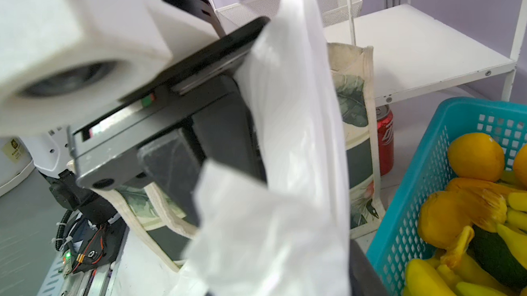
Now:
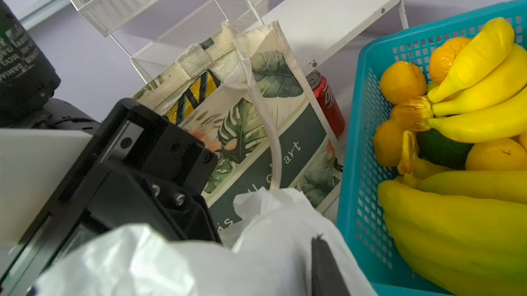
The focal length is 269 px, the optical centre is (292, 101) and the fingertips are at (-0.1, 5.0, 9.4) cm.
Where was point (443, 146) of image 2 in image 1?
[502, 257]
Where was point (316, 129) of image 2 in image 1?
[365, 165]
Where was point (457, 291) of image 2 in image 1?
out of view
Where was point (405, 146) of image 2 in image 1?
[462, 243]
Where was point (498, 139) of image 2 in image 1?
out of view
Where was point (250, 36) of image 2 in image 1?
[337, 50]
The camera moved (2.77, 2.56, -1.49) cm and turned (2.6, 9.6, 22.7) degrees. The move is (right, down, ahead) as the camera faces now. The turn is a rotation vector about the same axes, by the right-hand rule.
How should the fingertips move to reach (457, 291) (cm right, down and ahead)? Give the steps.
Same point in image 1: out of view, so can't triangulate
Depth ≈ 23.9 cm
Right of the camera ≈ 14.8 cm
Down from the camera ≈ 15.9 cm
Offset = (right, down, depth) − fingertips = (14.8, 15.9, 23.9) − (-0.1, 5.0, 9.4) = (14.9, 10.9, 14.5) cm
Between the fingers? no
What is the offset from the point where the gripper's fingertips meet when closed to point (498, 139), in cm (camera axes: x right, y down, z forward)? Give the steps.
Same point in image 1: out of view, so can't triangulate
Depth ≈ 25.8 cm
Right of the camera ≈ 19.8 cm
Down from the camera ≈ 3.4 cm
Offset = (right, down, depth) − fingertips = (19.8, 3.4, 25.8) − (-0.1, 5.0, 9.4) = (19.9, -1.6, 16.4) cm
Between the fingers? no
